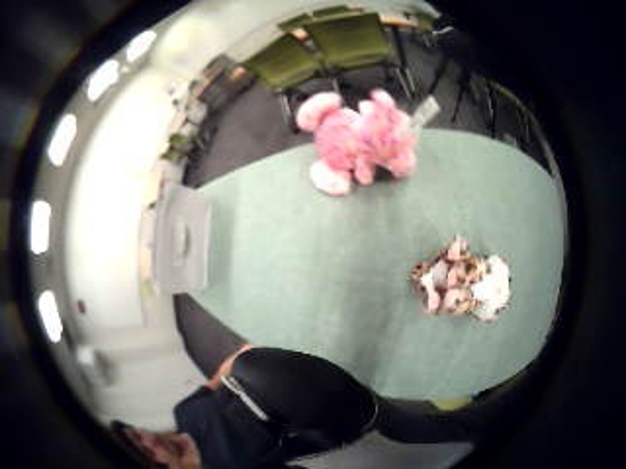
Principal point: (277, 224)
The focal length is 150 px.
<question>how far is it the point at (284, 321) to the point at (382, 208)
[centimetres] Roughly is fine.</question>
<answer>Estimated: 28 centimetres.</answer>
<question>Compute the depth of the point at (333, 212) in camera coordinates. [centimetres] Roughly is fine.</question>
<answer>About 26 centimetres from the camera.</answer>
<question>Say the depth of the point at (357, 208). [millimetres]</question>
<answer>Roughly 233 millimetres.</answer>
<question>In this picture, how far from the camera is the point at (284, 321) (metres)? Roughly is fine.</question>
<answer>Estimated at 0.27 metres.</answer>
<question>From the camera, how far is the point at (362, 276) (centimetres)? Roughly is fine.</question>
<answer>Maybe 21 centimetres.</answer>
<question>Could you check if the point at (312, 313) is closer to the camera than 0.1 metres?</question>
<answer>Nope.</answer>
